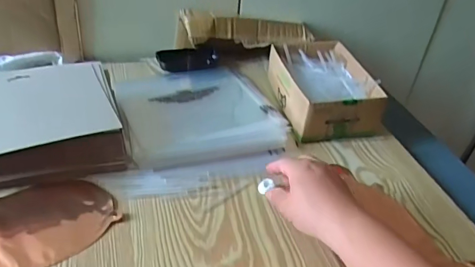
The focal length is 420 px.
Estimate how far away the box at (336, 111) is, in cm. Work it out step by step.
Edge pixels: (273, 91), (384, 92)
True span across the line of sight ≈ 18.1 cm
Span in pixels = √((384 - 273)² + (92 - 91)²) = 111 px
Distance from the camera = focal length · true span / span in pixels = 420 · 18.1 / 111 = 68.5 cm
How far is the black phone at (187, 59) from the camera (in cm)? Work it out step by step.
Edge pixels: (157, 62), (217, 57)
True span across the line of sight ≈ 11.0 cm
Span in pixels = √((217 - 157)² + (62 - 57)²) = 60 px
Distance from the camera = focal length · true span / span in pixels = 420 · 11.0 / 60 = 77.0 cm
